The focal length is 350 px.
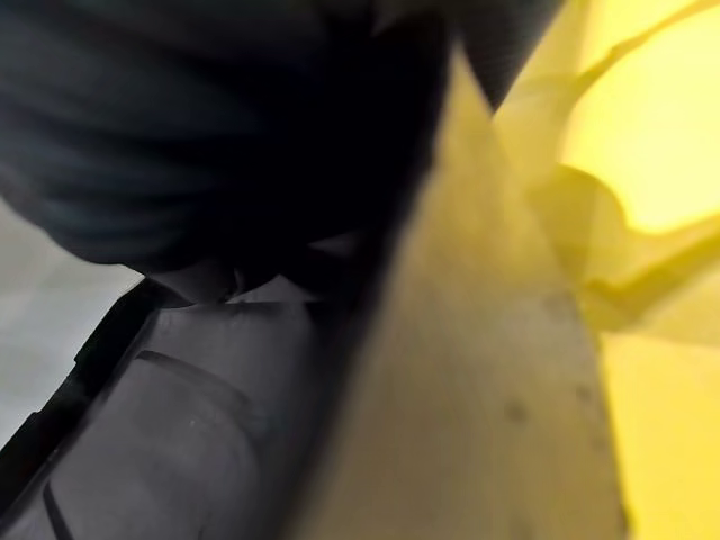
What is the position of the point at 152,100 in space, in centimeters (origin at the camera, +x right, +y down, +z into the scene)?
(-4.2, -4.1, 7.9)

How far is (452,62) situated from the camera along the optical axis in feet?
0.291

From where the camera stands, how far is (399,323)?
9.0cm

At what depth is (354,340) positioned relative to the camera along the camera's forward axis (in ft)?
0.239

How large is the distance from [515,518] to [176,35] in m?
0.144

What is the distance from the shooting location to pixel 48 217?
9.7 cm

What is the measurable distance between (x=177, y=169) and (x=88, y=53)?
28mm

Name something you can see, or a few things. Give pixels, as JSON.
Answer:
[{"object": "yellow shelf", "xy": [630, 169]}]

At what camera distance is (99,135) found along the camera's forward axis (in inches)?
3.22

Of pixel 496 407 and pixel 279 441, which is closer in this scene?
pixel 279 441

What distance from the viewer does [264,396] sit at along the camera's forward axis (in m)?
0.110

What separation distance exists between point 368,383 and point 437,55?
0.267ft

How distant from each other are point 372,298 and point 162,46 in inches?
2.61

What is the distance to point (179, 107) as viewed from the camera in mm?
81

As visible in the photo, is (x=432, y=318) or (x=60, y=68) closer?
(x=60, y=68)

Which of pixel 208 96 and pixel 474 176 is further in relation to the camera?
pixel 474 176

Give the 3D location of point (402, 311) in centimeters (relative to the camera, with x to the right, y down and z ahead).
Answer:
(1.5, 0.6, 9.1)

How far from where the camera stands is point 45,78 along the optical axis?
71 mm
